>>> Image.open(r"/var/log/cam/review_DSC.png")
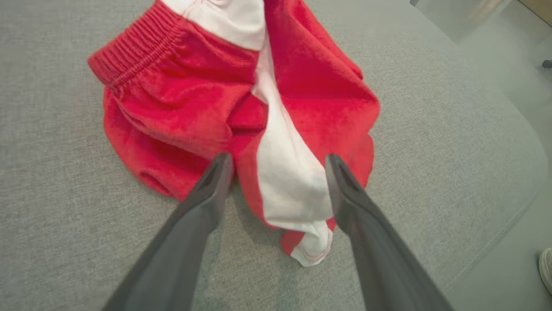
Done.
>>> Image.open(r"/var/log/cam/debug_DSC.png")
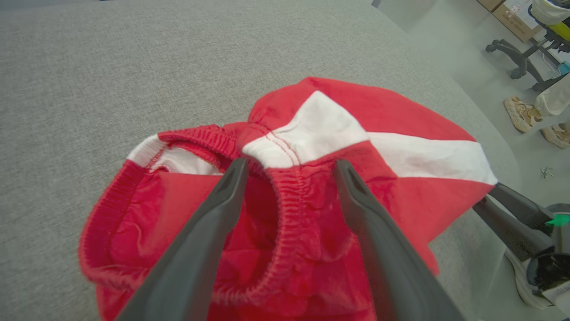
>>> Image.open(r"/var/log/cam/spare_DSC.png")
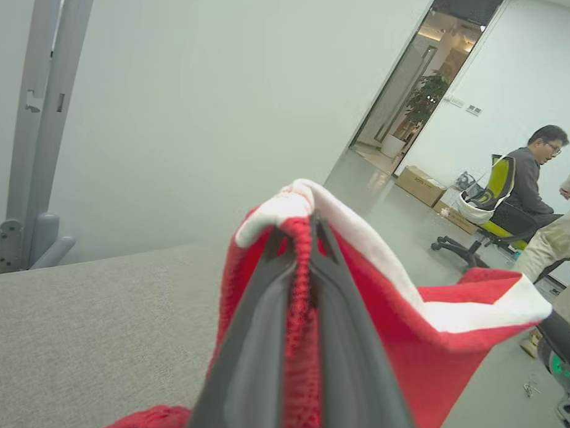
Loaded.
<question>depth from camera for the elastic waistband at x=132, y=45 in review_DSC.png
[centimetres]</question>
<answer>Approximately 10.7 cm.</answer>
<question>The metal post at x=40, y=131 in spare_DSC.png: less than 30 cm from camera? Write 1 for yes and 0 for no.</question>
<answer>0</answer>
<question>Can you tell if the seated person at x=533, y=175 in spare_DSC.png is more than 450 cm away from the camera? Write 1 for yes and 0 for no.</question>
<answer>0</answer>
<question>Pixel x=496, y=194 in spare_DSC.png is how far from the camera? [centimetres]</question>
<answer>Approximately 207.0 cm.</answer>
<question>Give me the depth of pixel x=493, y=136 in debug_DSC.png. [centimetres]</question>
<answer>Approximately 35.2 cm.</answer>
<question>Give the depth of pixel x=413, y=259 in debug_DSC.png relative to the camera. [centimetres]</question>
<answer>Approximately 5.9 cm.</answer>
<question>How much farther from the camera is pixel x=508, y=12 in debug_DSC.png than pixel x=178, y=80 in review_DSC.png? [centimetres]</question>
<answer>208.8 cm.</answer>
